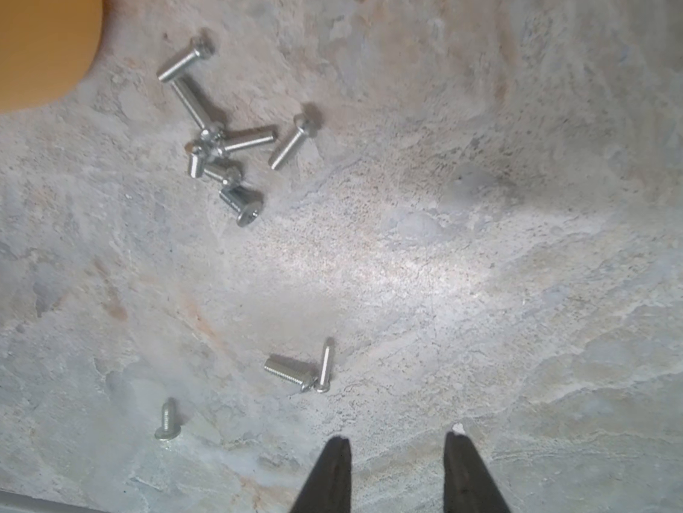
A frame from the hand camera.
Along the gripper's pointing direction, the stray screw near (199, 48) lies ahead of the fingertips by 3.6 inches.
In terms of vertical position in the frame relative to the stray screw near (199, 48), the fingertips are further down.
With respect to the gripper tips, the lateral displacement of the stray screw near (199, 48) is 2.8 inches to the left.
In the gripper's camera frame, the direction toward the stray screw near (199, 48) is up.
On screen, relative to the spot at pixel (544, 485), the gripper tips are higher.
